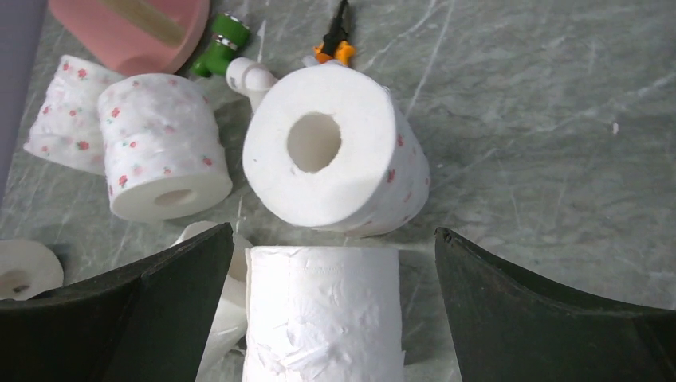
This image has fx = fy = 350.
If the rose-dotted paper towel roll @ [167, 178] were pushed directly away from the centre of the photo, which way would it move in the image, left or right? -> left
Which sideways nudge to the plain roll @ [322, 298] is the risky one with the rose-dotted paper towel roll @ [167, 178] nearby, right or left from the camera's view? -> left
